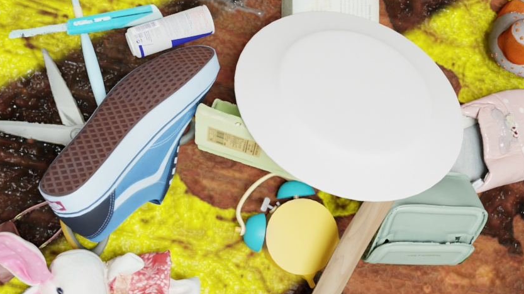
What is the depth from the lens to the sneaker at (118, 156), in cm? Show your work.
Edges: (213, 49), (68, 227)
Real size parallel to the image plane ≈ 23.7 cm
Size in the image = √((213 − 68)² + (227 − 49)²) = 230 px
Focal length ≈ 580 px
Distance = focal length × real size ÷ size in the image = 580 × 23.7 ÷ 230 = 59.8 cm
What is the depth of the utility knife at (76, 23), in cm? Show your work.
Edges: (9, 38), (159, 11)
Real size parallel to the image plane ≈ 16.4 cm
Size in the image = √((159 − 9)² + (38 − 11)²) = 152 px
Distance = focal length × real size ÷ size in the image = 580 × 16.4 ÷ 152 = 62.6 cm
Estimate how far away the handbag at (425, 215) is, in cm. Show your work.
Edges: (363, 260), (480, 200)
Real size parallel to the image plane ≈ 14.7 cm
Size in the image = √((480 − 363)² + (260 − 200)²) = 131 px
Distance = focal length × real size ÷ size in the image = 580 × 14.7 ÷ 131 = 65.1 cm
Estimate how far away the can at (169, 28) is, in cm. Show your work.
Edges: (128, 45), (212, 17)
Real size parallel to the image plane ≈ 9.9 cm
Size in the image = √((212 − 128)² + (45 − 17)²) = 89 px
Distance = focal length × real size ÷ size in the image = 580 × 9.9 ÷ 89 = 64.5 cm
